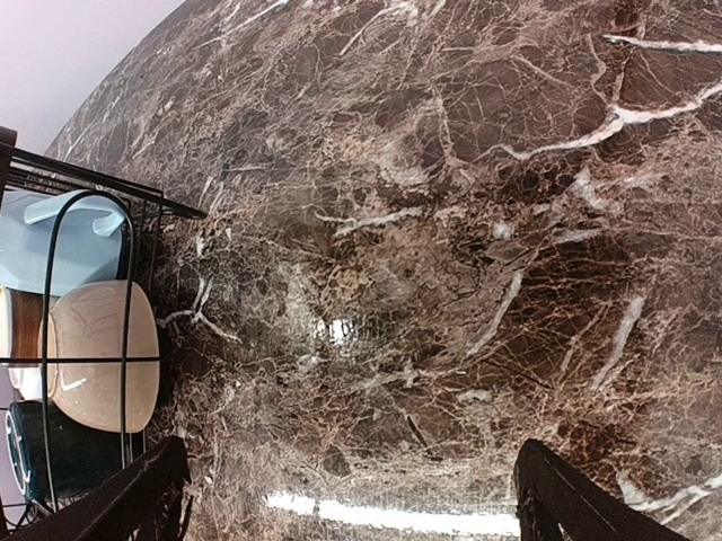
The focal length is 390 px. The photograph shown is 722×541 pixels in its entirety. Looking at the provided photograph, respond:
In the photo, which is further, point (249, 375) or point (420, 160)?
point (249, 375)

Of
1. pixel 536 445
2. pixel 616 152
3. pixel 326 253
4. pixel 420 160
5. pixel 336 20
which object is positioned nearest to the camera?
pixel 536 445

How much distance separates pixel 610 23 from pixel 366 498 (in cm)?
27.2

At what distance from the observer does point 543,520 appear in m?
0.077

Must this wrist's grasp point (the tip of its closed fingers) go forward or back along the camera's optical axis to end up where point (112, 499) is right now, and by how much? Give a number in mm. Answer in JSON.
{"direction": "back", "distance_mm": 34}

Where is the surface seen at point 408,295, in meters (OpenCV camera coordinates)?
(0.027, 0.011, 0.177)

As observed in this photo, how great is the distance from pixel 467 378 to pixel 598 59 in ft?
0.536

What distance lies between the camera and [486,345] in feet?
0.510

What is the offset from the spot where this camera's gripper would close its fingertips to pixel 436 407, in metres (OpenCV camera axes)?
(0.038, 0.009, 0.069)

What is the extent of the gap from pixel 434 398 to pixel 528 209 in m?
0.093

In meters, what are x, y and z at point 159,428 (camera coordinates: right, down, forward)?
(-0.151, 0.124, 0.263)

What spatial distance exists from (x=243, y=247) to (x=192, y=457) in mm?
155

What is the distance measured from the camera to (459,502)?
0.150 metres

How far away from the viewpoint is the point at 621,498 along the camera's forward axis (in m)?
0.114

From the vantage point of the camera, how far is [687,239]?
11.6 cm

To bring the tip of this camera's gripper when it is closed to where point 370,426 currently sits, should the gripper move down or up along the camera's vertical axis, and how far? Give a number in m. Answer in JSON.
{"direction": "down", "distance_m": 0.023}

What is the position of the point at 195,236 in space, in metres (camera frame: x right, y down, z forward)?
(-0.111, -0.025, 0.261)

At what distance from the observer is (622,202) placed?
13.2 cm

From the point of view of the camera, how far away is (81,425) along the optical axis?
0.233 metres

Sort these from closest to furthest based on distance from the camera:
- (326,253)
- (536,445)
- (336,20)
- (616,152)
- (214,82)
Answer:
(536,445) → (616,152) → (326,253) → (336,20) → (214,82)

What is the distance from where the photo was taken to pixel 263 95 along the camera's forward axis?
0.246 metres

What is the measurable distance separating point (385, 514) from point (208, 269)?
0.186 metres

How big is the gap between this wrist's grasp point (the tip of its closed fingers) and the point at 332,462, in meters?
0.104

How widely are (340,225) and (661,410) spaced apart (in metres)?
0.175

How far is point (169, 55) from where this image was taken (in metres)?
0.337

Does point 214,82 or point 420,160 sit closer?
point 420,160

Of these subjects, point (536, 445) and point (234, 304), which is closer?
point (536, 445)
